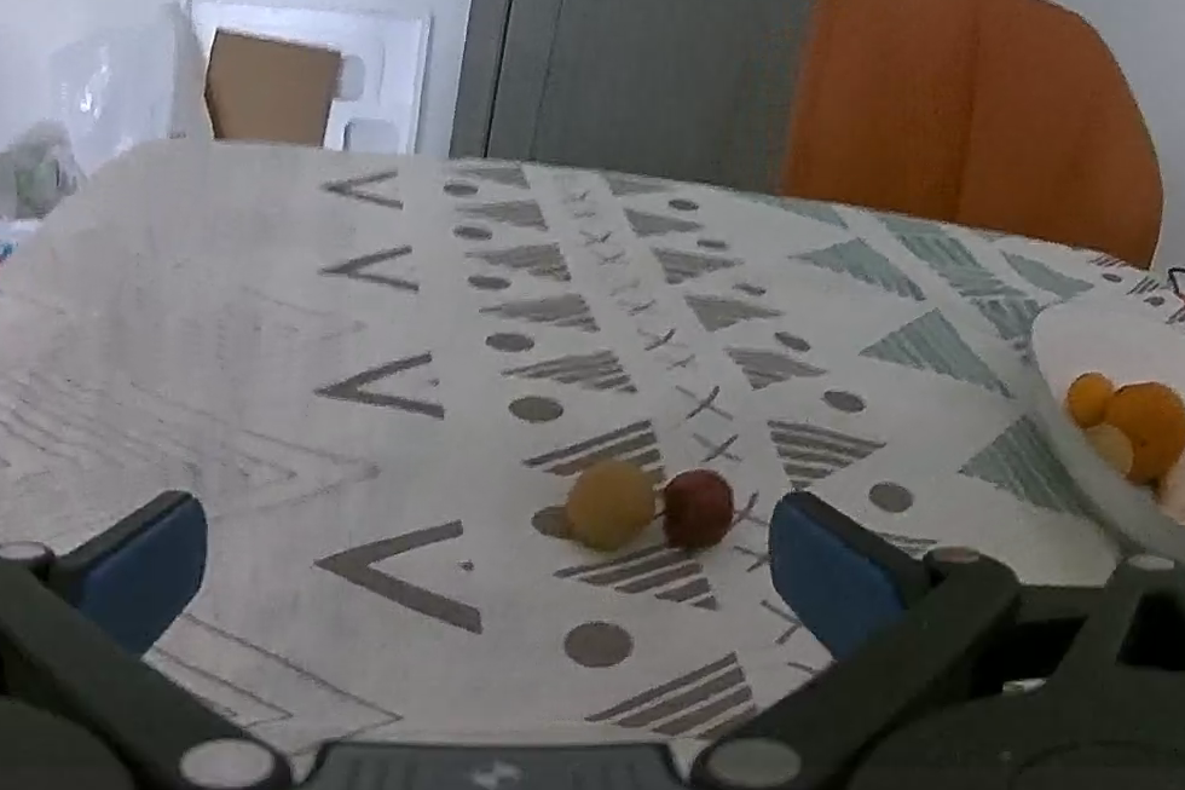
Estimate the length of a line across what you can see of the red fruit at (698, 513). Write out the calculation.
Real size ≈ 2.5 cm
Edge pixels: (696, 469), (701, 548)
Apparent size = √((701 − 696)² + (548 − 469)²) = 79 px
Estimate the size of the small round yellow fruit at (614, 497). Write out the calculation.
Real size ≈ 2.9 cm
Edge pixels: (575, 537), (642, 470)
Apparent size = √((642 − 575)² + (537 − 470)²) = 95 px
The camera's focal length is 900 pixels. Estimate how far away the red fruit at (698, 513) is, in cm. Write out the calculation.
Distance from the camera = focal length × real size ÷ apparent size = 900 × 2.5 ÷ 79 = 28.5 cm
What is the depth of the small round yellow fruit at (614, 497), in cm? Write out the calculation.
Distance from the camera = focal length × real size ÷ apparent size = 900 × 2.9 ÷ 95 = 27.5 cm
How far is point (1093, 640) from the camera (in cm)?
6.7
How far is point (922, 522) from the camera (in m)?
0.293
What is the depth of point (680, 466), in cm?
30.3
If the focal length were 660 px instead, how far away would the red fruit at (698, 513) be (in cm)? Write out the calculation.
Distance from the camera = focal length × real size ÷ apparent size = 660 × 2.5 ÷ 79 = 20.9 cm
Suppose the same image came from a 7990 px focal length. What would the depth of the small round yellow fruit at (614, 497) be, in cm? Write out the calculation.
Distance from the camera = focal length × real size ÷ apparent size = 7990 × 2.9 ÷ 95 = 243.9 cm
